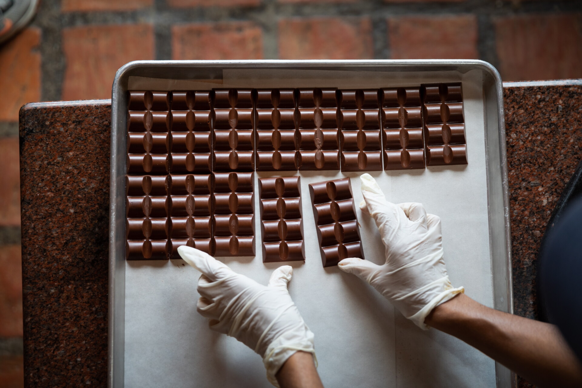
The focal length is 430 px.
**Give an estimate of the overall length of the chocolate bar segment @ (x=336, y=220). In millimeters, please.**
roughly 92 mm

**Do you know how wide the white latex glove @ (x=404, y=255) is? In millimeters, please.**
roughly 111 mm

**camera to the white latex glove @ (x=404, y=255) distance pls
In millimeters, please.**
roughly 481 mm

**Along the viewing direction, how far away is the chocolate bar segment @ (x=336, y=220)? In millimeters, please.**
roughly 507 mm

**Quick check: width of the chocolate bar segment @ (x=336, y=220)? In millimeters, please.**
roughly 48 mm

